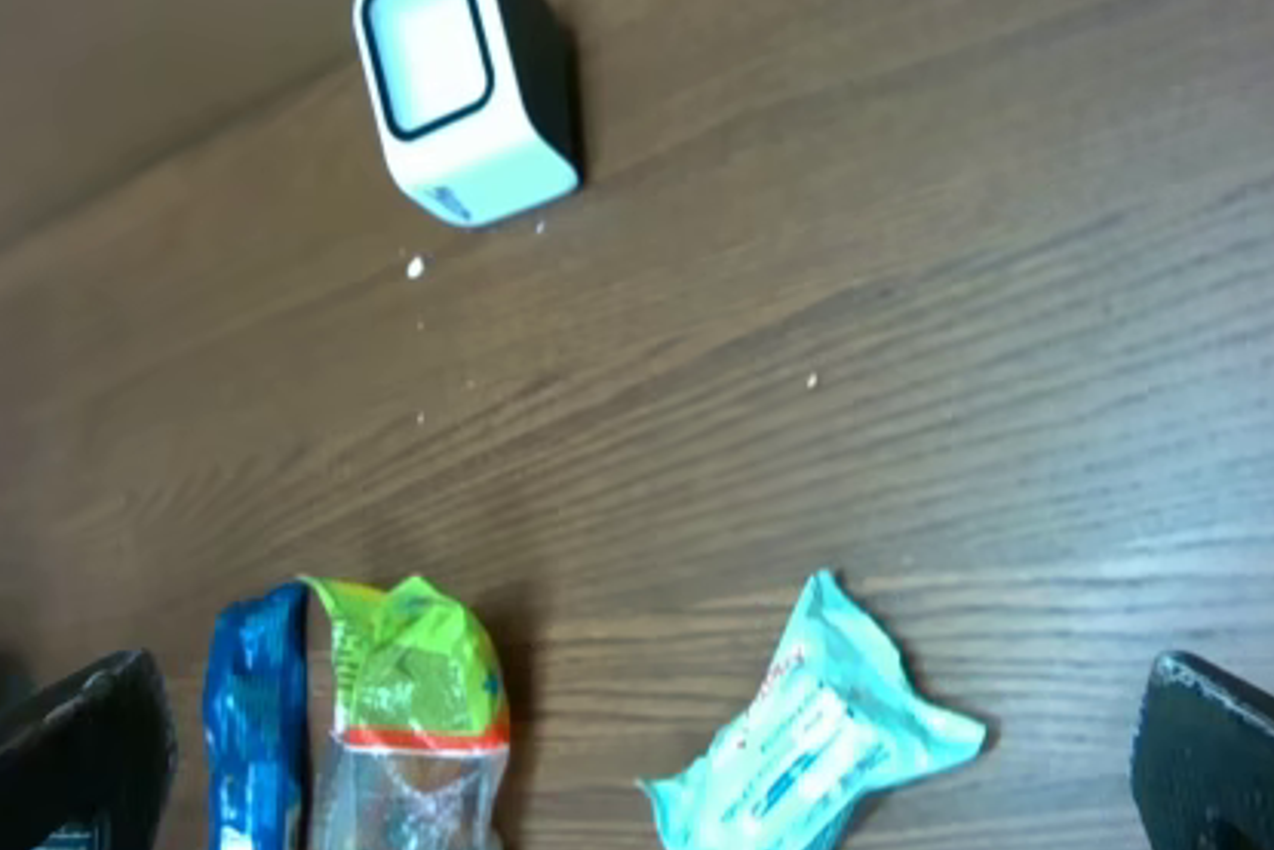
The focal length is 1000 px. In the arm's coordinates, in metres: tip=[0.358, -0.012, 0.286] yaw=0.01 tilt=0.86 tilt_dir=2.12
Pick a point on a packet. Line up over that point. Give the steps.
Packet: at (415, 759)
Where the gripper would land: (1099, 650)
Offset right in the image ≈ -0.274 m
Offset up in the image ≈ -0.049 m
Image right, in the arm's axes = (cos(yaw), sin(yaw)) = (cos(0.01), sin(0.01)) = (1.000, 0.010)
Image up, in the arm's axes = (-sin(yaw), cos(yaw)) = (-0.010, 1.000)
Move = offset right × image right + offset up × image up = -0.274 × (1.000, 0.010) + (-0.049) × (-0.010, 1.000) = (-0.274, -0.052) m
New position = tip + move = (0.358, -0.012) + (-0.274, -0.052) = (0.084, -0.064) m
Distance to move = √((-0.274)² + (-0.052)²) = 0.279 m
Already lined up (within 0.02 m)? 0.279 ≥ 0.02, so no
